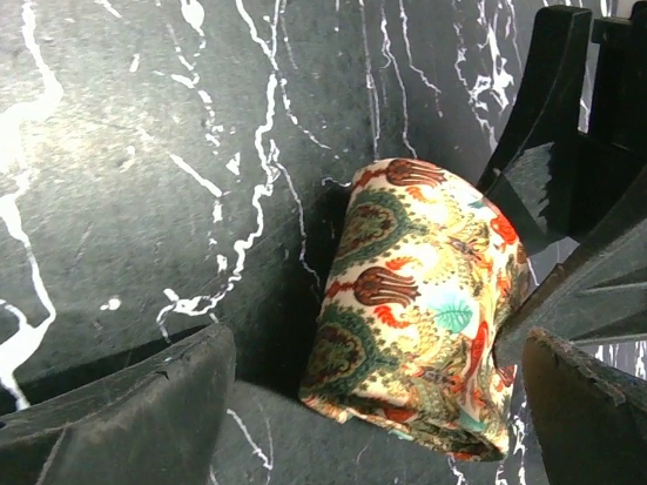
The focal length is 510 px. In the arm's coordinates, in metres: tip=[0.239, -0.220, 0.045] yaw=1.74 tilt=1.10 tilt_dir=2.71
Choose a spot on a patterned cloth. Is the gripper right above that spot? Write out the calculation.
Patterned cloth: pixel (429, 277)
Where the gripper would land: (376, 337)
Error right in the picture ≈ 0.008 m
Error up in the picture ≈ 0.017 m
Picture right, in the arm's axes = (cos(yaw), sin(yaw)) = (cos(1.74), sin(1.74)) = (-0.168, 0.986)
Picture up, in the arm's axes = (-sin(yaw), cos(yaw)) = (-0.986, -0.168)
Move = error right * picture right + error up * picture up = 0.008 * (-0.168, 0.986) + 0.017 * (-0.986, -0.168) = (-0.018, 0.005) m
Target = tip + move = (0.239, -0.220) + (-0.018, 0.005) = (0.221, -0.215) m
Distance to move = sqrt((-0.018)^2 + 0.005^2) = 0.019 m
Lined up (within 0.02 m)? 0.019 < 0.02, so yes
